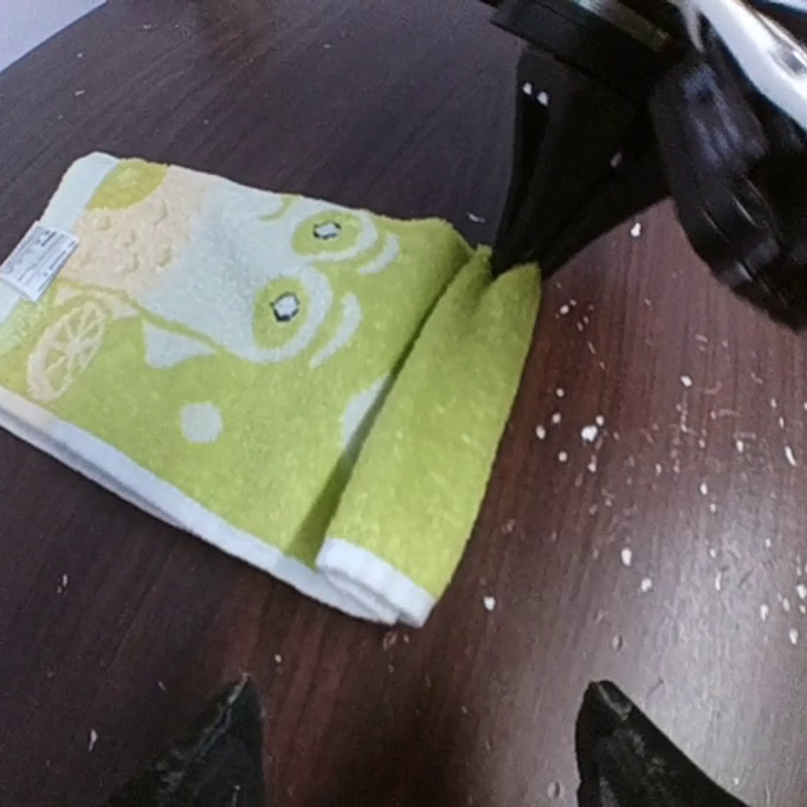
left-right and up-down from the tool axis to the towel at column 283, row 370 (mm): 41 left, 32 up
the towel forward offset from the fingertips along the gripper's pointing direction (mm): 93
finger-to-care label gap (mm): 213
